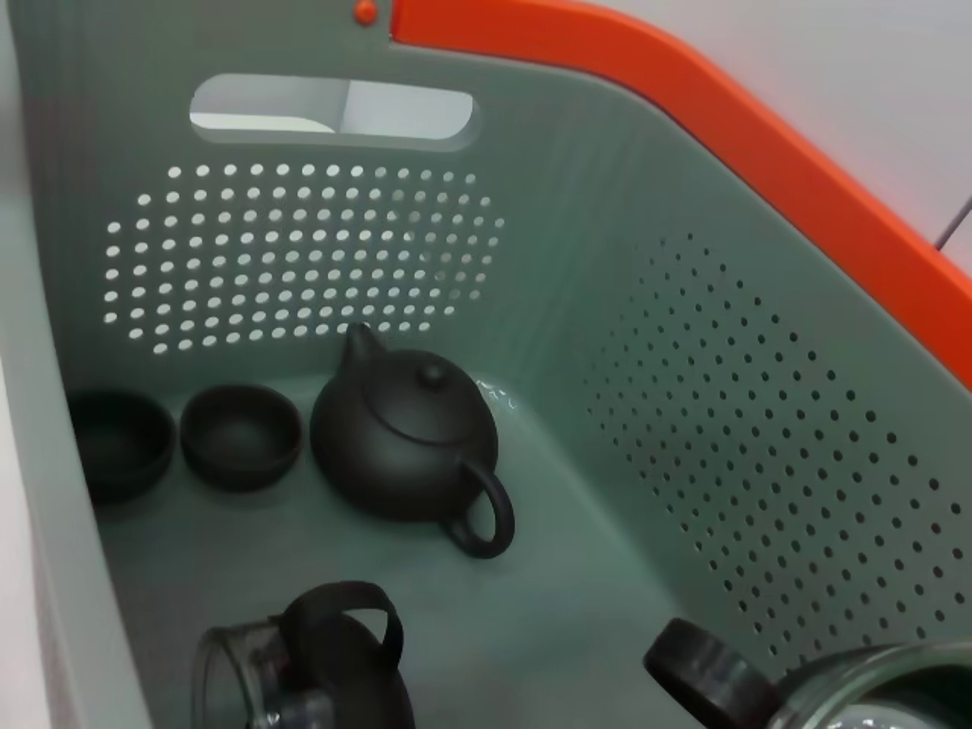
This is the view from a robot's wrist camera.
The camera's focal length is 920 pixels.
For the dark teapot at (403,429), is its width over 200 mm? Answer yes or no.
no

